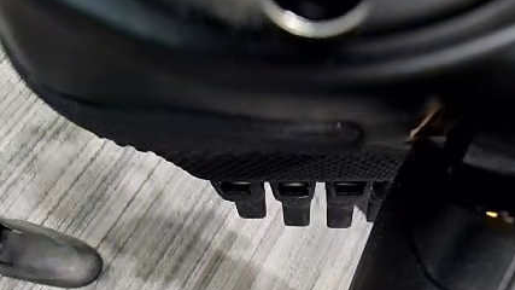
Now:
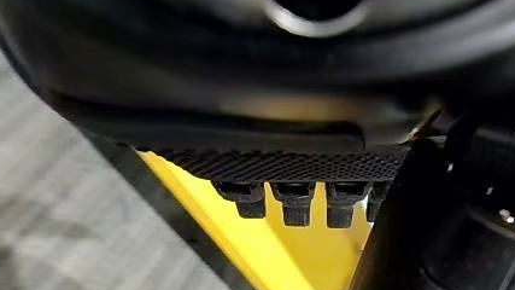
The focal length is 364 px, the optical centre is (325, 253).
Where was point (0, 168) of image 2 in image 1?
hidden
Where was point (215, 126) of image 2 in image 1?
on the gripper
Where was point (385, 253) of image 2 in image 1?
on the gripper
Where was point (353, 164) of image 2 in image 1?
on the gripper
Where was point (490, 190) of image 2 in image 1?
on the gripper
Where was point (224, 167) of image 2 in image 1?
on the gripper
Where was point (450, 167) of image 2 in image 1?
on the gripper
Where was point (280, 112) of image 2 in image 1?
on the gripper
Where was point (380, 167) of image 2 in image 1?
on the gripper
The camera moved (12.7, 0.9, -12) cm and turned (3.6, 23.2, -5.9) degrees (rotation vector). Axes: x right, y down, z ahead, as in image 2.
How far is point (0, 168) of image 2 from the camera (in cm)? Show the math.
Match in image 1: hidden, so can't triangulate
Depth by eye ≈ 55.8 cm
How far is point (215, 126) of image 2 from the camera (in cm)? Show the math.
Match in image 1: it moves with the camera, so can't triangulate
Depth by eye ≈ 6.1 cm
